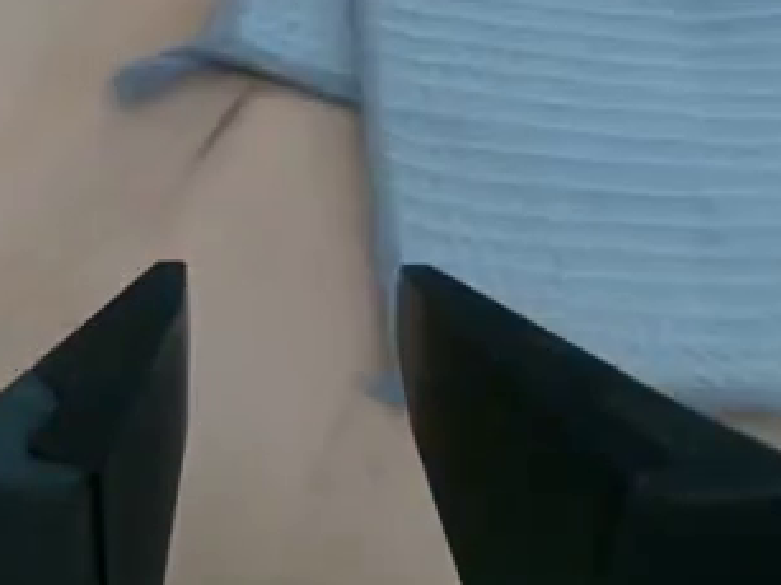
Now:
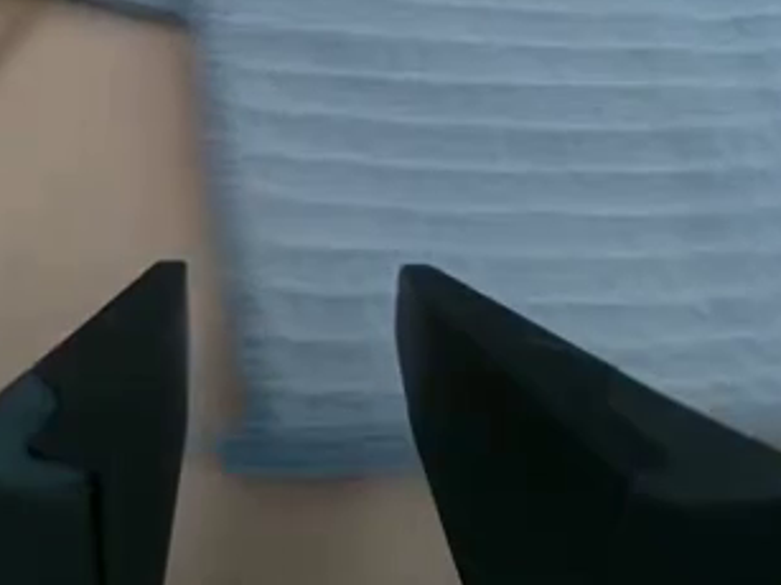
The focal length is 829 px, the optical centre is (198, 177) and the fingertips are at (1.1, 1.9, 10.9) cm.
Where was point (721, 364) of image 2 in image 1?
[705, 362]
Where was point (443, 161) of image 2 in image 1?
[524, 209]
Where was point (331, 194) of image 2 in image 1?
[447, 228]
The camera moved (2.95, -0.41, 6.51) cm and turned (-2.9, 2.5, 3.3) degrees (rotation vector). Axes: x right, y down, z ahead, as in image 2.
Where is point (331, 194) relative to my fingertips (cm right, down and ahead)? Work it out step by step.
Same point in image 1: (447, 228)
Lens distortion: small
With the camera's turn undone = (447, 228) rotated by (2.9, -2.5, -3.3) degrees = (409, 172)
Disparity in x = 409 - 331 = 78 px
Pixels from centre = 409 - 198 = 211 px
Depth = (focal length * move right - pixels from centre * move ahead) / disparity = (829 * 2.95 - 211 * 6.51) / 78 = (2445.55 - 1373.61) / 78 = 1071.94 / 78 = 13.7 cm
Right of the camera = (x - centre x) * depth / focal length = (331 - 198) * 13.7 / 829 = 2.2 cm
Down from the camera = (y - centre y) * depth / focal length = (194 - 177) * 13.7 / 829 = 0.3 cm
From the fingertips = (right, down, depth) - fingertips = (2.2, 0.3, 13.7) - (1.1, 1.9, 10.9) = (1.1, -1.6, 2.8) cm
Would the fingertips close on that exact spot? no
